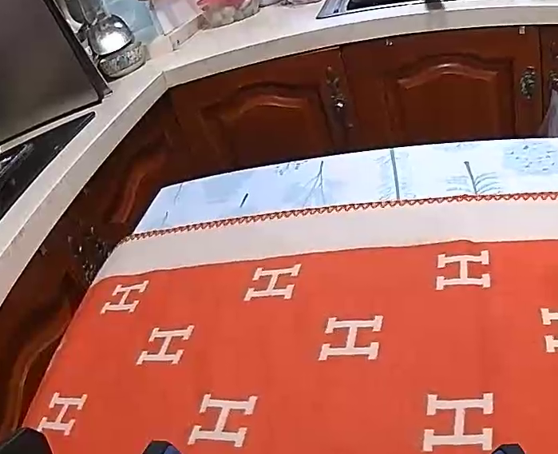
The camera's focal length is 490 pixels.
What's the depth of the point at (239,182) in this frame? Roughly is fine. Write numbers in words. sixty-five centimetres
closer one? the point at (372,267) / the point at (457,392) the point at (457,392)
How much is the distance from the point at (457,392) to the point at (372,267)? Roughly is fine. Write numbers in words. fifteen centimetres
